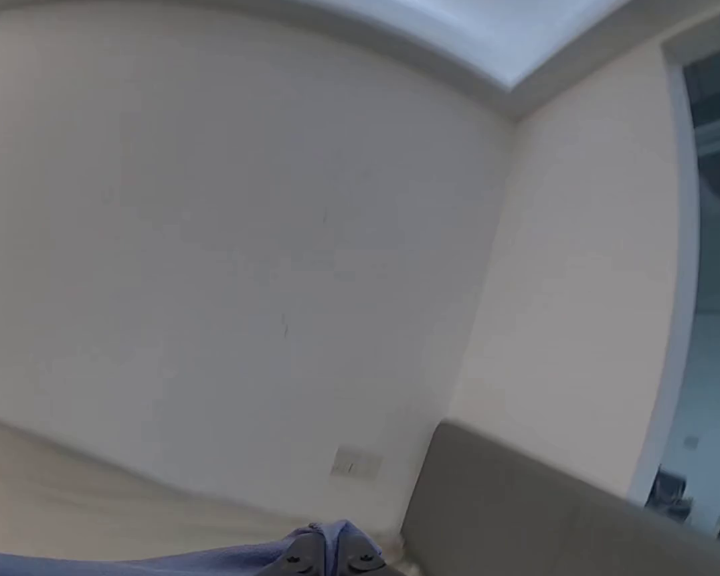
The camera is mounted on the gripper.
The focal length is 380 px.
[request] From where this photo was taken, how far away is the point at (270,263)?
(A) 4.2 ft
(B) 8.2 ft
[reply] A
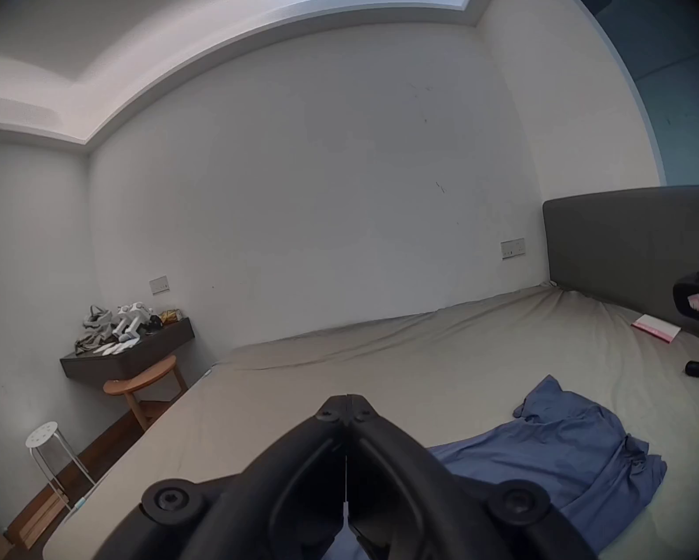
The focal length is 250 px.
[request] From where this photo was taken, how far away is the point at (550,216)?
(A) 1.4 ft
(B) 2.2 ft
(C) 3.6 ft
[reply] C
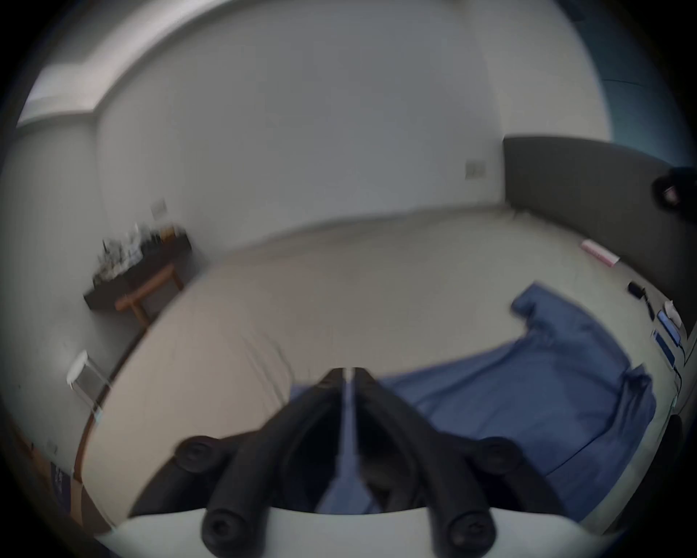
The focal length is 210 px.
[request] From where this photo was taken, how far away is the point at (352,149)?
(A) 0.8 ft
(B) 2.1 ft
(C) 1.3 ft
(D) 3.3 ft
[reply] D
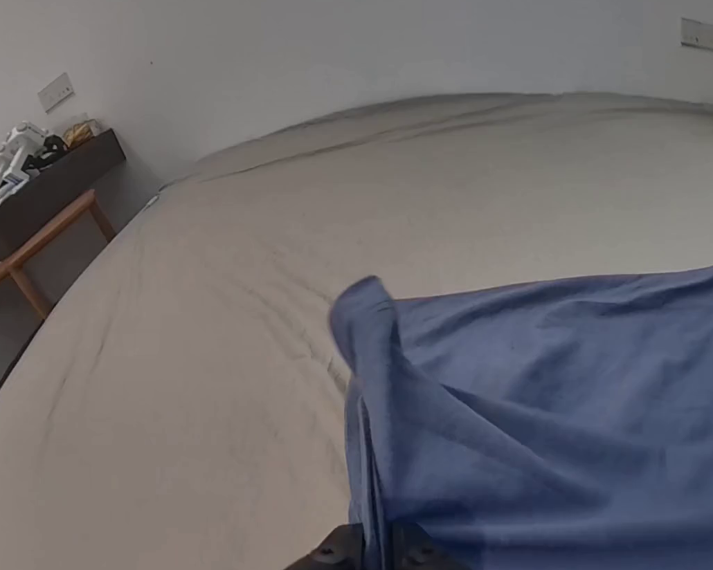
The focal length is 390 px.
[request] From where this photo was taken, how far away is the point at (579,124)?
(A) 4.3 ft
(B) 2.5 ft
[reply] B
